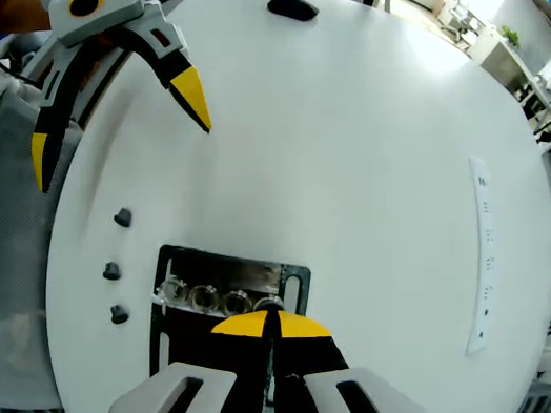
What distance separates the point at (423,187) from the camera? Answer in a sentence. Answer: The camera is 8.9 in from the point at (423,187).
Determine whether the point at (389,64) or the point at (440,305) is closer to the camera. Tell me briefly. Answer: The point at (440,305), it seems.
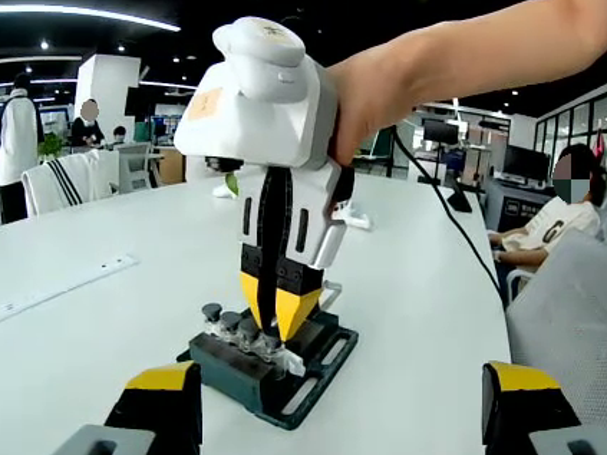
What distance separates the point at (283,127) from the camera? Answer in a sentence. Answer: The camera is 6.0 in from the point at (283,127).
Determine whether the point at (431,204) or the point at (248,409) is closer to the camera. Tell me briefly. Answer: The point at (248,409), it seems.
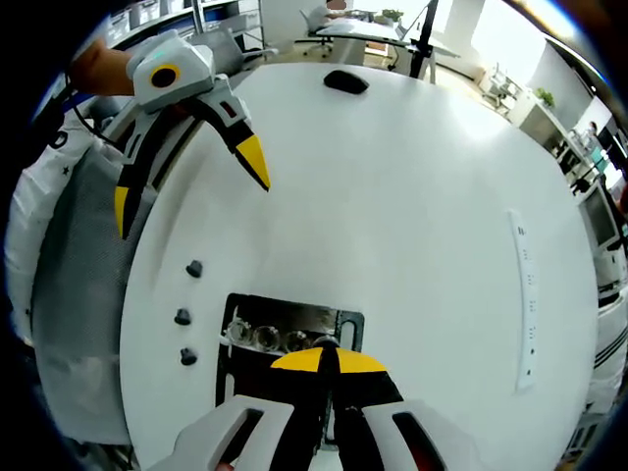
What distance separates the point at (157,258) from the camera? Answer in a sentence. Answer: The camera is 8.2 in from the point at (157,258).
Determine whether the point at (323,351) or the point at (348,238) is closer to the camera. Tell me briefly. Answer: The point at (323,351), it seems.
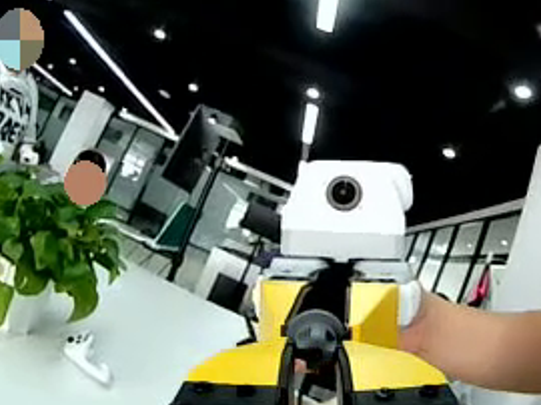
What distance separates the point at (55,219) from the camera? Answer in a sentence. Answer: The camera is 25.5 in from the point at (55,219).
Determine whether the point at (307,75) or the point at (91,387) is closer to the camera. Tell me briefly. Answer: The point at (91,387), it seems.
